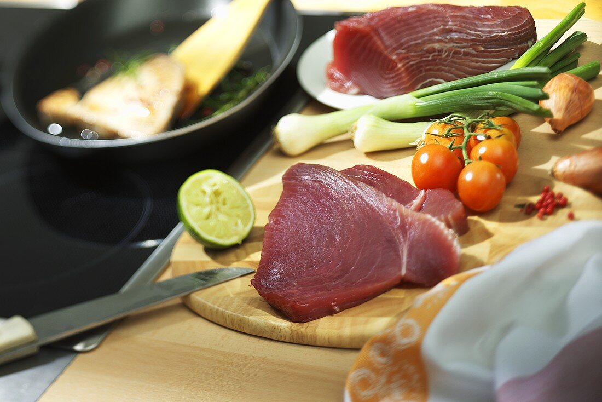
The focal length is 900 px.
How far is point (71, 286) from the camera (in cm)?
70.8
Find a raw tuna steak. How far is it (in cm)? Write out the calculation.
Location: (423, 46)
Edges: (328, 67), (534, 28)
Apparent span = √((534 - 328)² + (67 - 28)²) = 210 px
Real span ≈ 15.7 cm
Depth = focal length × real span / apparent span = 900 × 15.7 / 210 = 67.3 cm
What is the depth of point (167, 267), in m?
0.69
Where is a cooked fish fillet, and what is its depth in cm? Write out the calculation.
Location: (126, 101)
Edges: (44, 118), (183, 87)
Apparent span = √((183 - 44)² + (118 - 87)²) = 142 px
Real span ≈ 13.4 cm
Depth = focal length × real span / apparent span = 900 × 13.4 / 142 = 84.9 cm
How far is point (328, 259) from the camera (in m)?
0.59
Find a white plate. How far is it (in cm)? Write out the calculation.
Location: (318, 75)
Edges: (296, 71), (506, 69)
Apparent span = √((506 - 296)² + (71 - 69)²) = 210 px
Real span ≈ 18.9 cm
Depth = focal length × real span / apparent span = 900 × 18.9 / 210 = 81.0 cm
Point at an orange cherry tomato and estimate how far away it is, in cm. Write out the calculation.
Location: (481, 185)
Edges: (478, 211), (484, 160)
Apparent span = √((484 - 478)² + (211 - 160)²) = 51 px
Real span ≈ 3.1 cm
Depth = focal length × real span / apparent span = 900 × 3.1 / 51 = 54.7 cm
